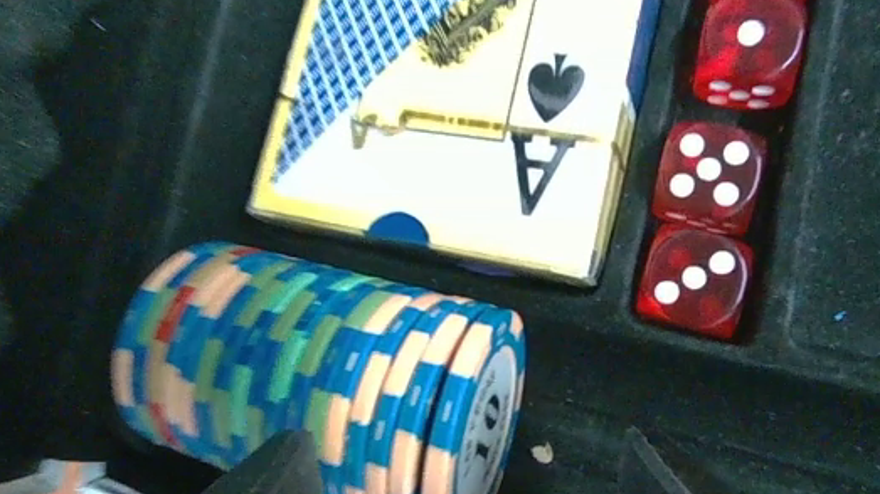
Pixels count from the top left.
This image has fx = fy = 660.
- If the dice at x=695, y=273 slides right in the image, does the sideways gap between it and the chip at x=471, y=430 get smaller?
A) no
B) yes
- A) no
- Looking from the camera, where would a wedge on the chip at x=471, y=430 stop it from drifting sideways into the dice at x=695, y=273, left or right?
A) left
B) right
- B) right
